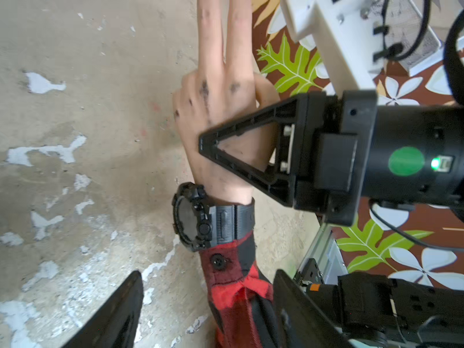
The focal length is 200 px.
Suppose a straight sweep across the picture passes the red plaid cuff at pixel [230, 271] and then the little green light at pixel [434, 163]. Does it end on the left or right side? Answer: right
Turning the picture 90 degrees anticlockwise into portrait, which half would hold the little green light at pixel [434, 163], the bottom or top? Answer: top
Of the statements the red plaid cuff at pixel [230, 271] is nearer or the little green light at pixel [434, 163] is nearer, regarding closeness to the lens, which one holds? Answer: the little green light is nearer
